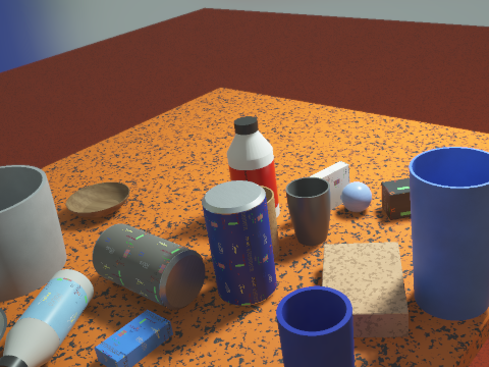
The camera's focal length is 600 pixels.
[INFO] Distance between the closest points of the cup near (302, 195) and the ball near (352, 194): 41 millimeters
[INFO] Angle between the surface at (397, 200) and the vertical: 0 degrees
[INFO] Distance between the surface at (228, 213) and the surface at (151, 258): 109 millimeters
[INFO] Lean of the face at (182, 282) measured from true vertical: 0 degrees
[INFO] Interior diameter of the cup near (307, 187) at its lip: 49 millimeters
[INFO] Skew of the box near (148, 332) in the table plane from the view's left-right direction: 48 degrees
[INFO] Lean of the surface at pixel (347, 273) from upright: 90 degrees
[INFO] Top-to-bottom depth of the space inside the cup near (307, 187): 69 millimeters
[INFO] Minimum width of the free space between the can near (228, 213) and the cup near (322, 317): 101 millimeters
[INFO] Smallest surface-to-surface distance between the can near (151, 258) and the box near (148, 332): 12 millimeters
